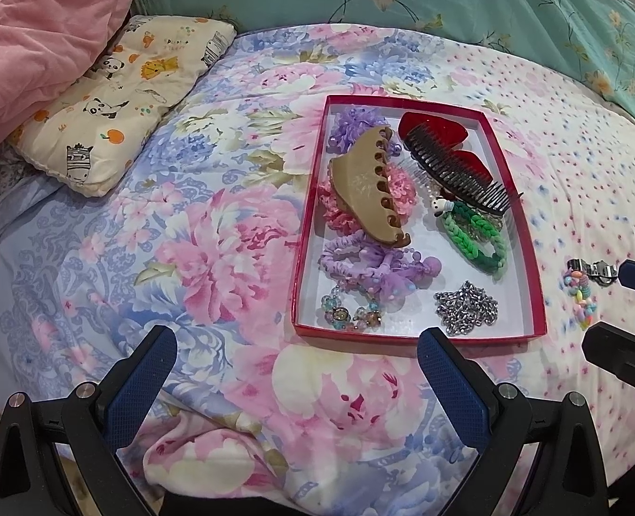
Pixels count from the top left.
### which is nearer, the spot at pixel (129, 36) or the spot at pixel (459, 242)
The spot at pixel (459, 242).

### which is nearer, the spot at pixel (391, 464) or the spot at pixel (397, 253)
The spot at pixel (391, 464).

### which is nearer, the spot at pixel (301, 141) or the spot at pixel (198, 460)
The spot at pixel (198, 460).

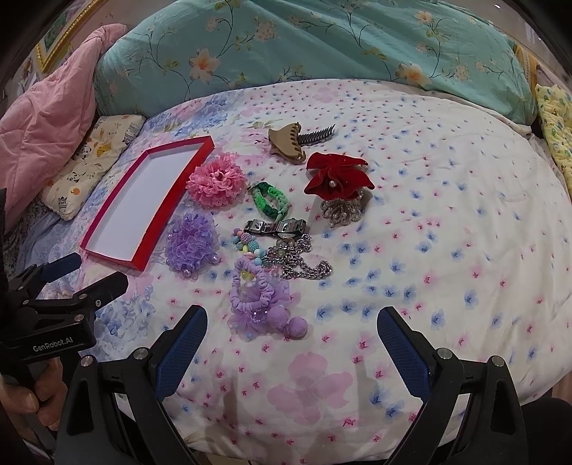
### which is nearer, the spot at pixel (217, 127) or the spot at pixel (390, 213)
The spot at pixel (390, 213).

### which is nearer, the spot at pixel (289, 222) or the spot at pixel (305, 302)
The spot at pixel (305, 302).

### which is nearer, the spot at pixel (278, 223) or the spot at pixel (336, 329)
The spot at pixel (336, 329).

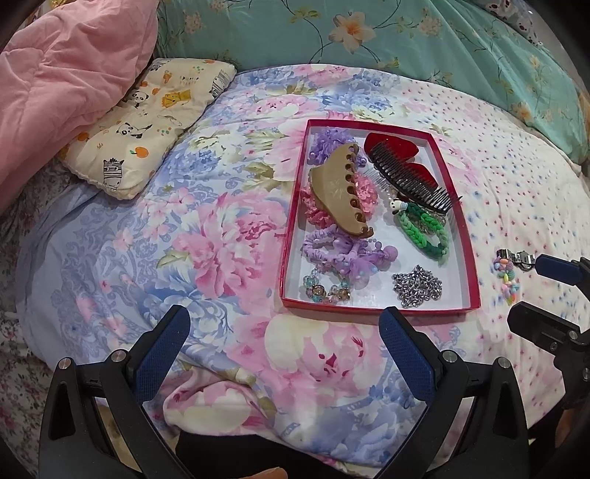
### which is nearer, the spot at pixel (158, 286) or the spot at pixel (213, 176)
The spot at pixel (158, 286).

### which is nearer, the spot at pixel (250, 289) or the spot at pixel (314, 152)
The spot at pixel (250, 289).

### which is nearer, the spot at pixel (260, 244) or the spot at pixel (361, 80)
The spot at pixel (260, 244).

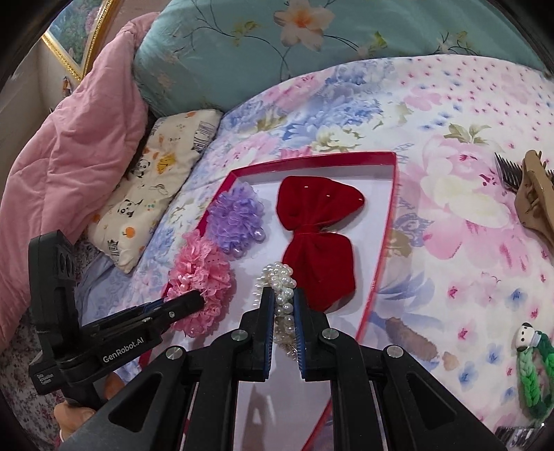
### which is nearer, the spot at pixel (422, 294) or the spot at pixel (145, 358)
The spot at pixel (422, 294).

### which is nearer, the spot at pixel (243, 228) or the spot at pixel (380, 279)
The spot at pixel (380, 279).

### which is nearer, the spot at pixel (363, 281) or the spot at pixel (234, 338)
The spot at pixel (234, 338).

